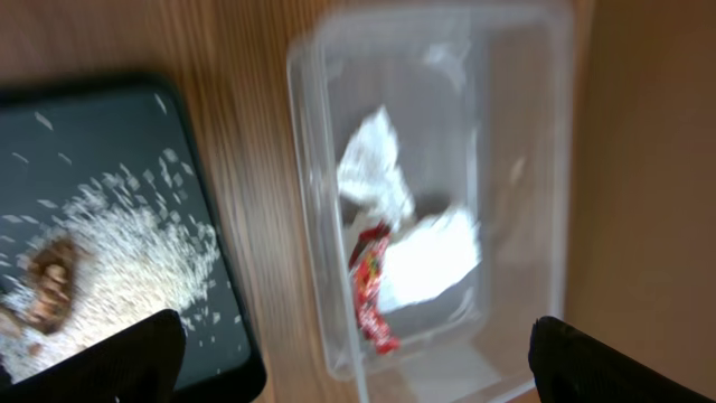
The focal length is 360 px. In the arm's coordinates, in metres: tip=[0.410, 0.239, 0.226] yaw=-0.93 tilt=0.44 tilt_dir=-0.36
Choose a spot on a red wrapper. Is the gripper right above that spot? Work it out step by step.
Red wrapper: pixel (366, 256)
Where the gripper would land: (255, 185)
Offset right in the image ~ 0.078 m
Offset up in the image ~ -0.054 m
Image right, in the arm's axes = (cos(yaw), sin(yaw)) = (cos(-0.93), sin(-0.93)) = (0.598, -0.802)
Image up, in the arm's axes = (-sin(yaw), cos(yaw)) = (0.802, 0.598)
Move = offset right * image right + offset up * image up = 0.078 * (0.598, -0.802) + (-0.054) * (0.802, 0.598) = (0.003, -0.095) m
Goal = tip + move = (0.410, 0.239) + (0.003, -0.095) = (0.413, 0.144) m
Length of the move = sqrt(0.003**2 + (-0.095)**2) = 0.095 m
Lined up (within 0.02 m)? 0.095 >= 0.02, so no
